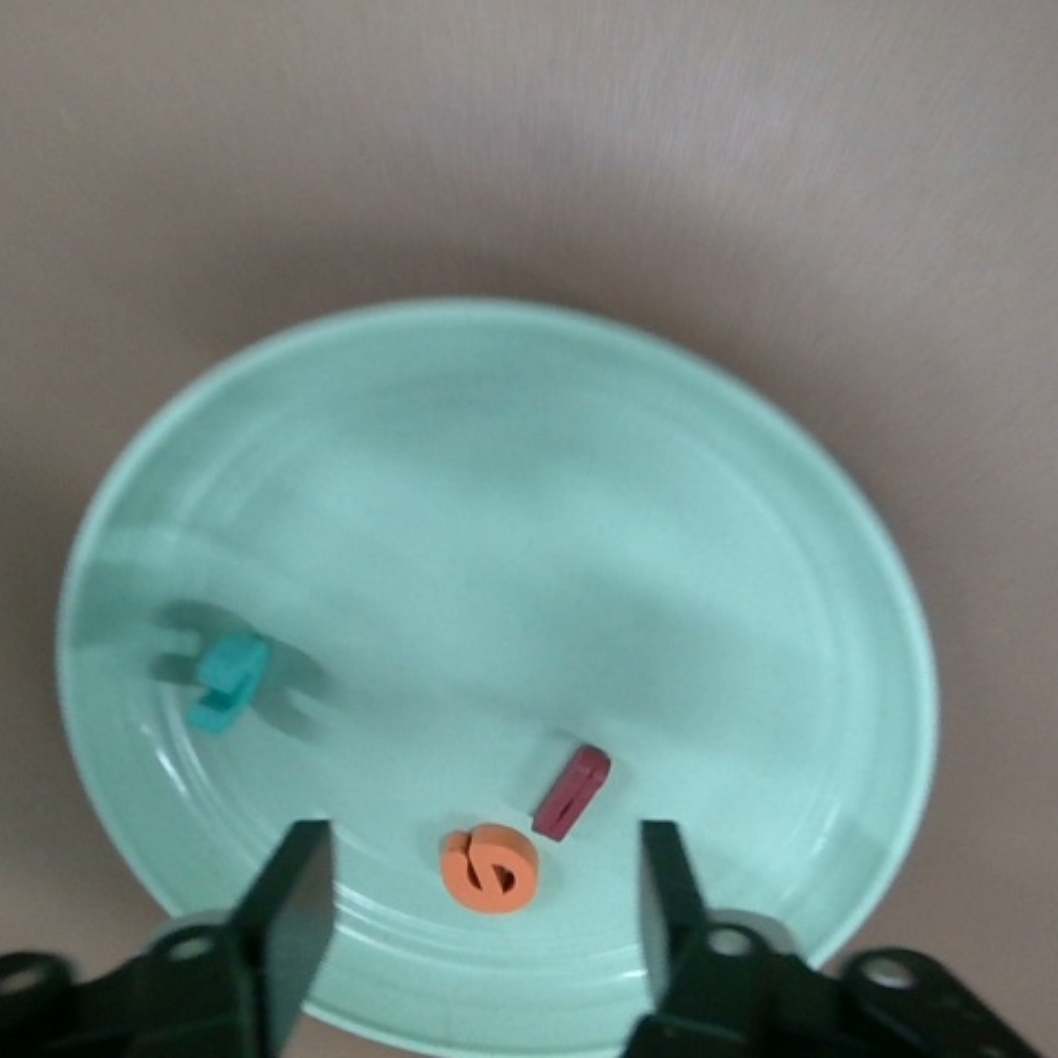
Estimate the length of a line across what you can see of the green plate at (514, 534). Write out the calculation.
Physical span ≈ 19.3 cm
Edges: (114, 839), (868, 507)
Span in the image = √((868 − 114)² + (839 − 507)²) = 824 px
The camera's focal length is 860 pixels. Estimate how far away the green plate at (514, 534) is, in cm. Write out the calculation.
Distance from the camera = focal length × physical span / span in the image = 860 × 19.3 / 824 = 20.1 cm
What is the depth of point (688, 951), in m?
0.11
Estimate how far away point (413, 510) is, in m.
0.20
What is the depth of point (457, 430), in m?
0.19
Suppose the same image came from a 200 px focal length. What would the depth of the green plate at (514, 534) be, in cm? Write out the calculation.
Distance from the camera = focal length × physical span / span in the image = 200 × 19.3 / 824 = 4.7 cm
